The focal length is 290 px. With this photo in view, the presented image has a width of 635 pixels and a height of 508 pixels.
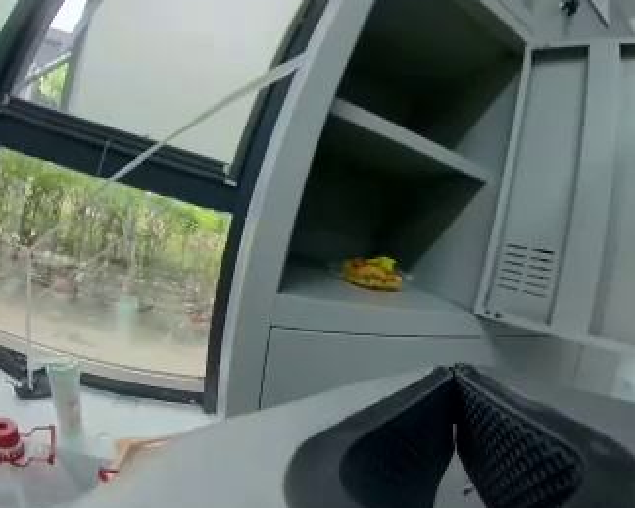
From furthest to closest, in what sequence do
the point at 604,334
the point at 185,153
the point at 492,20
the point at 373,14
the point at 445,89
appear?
1. the point at 185,153
2. the point at 445,89
3. the point at 373,14
4. the point at 492,20
5. the point at 604,334

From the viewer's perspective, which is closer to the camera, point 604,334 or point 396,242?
point 604,334

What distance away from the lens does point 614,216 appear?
21.0 cm

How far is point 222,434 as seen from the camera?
0.257 ft

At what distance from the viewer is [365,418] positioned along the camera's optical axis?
77 mm

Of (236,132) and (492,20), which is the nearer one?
(492,20)

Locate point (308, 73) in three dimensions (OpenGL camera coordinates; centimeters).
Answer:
(-1.8, 15.9, -24.9)

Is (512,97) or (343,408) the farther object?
(512,97)

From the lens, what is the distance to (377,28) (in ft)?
1.434

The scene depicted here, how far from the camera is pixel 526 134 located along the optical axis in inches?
12.18

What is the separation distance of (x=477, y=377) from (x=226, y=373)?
0.242 meters

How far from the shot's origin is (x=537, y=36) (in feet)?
0.979

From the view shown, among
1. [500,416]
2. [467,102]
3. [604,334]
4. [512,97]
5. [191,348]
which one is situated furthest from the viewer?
[191,348]

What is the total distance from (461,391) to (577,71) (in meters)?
0.442

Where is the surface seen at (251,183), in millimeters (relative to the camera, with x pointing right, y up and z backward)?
(-193, 197, -884)

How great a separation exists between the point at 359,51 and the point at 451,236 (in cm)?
43.1

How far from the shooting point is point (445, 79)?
1.666 ft

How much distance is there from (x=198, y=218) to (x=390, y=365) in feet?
2.667

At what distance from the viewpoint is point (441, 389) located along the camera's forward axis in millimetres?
93

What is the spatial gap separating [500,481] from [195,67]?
1131 millimetres

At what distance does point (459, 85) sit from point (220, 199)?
2.351 ft

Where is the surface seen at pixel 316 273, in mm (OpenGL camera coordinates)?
(-2, -30, -466)

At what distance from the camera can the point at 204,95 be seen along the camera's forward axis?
903 mm
